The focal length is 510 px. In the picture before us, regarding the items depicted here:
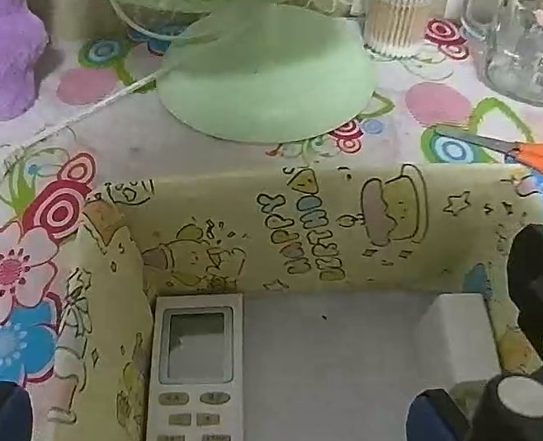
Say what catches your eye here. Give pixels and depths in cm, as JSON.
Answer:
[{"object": "remote", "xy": [195, 415], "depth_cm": 21.5}, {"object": "box", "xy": [293, 225], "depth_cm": 22.4}]

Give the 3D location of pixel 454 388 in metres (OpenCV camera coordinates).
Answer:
(0.083, 0.073, 0.207)

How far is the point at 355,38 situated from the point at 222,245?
0.878ft

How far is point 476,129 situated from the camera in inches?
14.50

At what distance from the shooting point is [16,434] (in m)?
0.094

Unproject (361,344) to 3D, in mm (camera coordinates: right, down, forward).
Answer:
(47, 64, 256)

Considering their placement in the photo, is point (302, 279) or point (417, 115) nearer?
point (302, 279)

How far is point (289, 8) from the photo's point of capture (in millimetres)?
430

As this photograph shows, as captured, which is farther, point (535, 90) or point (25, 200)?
point (535, 90)

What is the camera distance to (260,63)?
1.228ft

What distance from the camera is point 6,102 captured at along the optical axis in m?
0.372

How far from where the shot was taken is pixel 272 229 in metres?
0.224

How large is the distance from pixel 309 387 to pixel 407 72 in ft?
0.941

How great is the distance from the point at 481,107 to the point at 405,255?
0.209 meters

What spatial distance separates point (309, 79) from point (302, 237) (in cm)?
18.0

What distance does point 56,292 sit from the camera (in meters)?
0.283

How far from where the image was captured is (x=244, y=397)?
0.238 m
